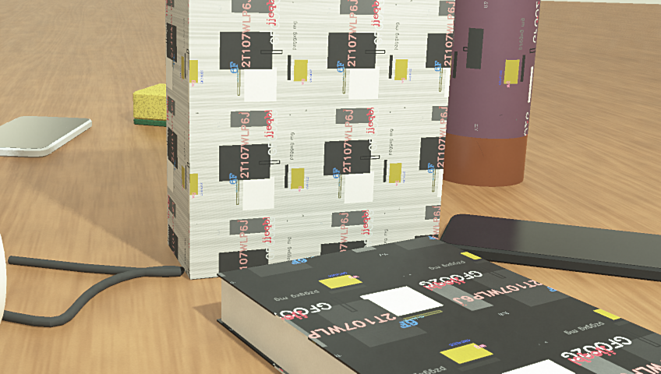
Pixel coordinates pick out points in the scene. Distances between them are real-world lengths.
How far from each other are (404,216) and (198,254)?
12.5cm

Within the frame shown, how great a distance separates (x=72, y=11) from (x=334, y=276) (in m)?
2.495

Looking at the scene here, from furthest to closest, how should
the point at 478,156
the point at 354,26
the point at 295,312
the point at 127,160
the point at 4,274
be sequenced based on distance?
1. the point at 127,160
2. the point at 478,156
3. the point at 354,26
4. the point at 295,312
5. the point at 4,274

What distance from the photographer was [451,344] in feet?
1.146

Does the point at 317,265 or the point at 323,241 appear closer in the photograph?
the point at 317,265

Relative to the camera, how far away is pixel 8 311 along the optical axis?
41.5 centimetres

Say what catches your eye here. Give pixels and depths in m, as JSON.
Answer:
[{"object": "phone", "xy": [39, 135], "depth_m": 0.802}]

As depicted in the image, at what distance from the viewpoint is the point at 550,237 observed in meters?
0.552

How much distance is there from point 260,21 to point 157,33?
1647 millimetres

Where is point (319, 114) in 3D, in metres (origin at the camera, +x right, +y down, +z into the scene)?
(-0.006, -0.040, 0.480)

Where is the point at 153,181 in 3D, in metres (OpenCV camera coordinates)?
(-0.139, -0.005, 0.686)

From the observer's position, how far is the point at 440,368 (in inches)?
12.88

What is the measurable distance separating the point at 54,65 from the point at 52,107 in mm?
405

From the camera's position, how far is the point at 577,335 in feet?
1.188

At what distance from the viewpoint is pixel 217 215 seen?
47.3cm

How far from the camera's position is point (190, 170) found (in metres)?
0.461

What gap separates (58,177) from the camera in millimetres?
687

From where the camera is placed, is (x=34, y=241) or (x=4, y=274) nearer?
(x=4, y=274)
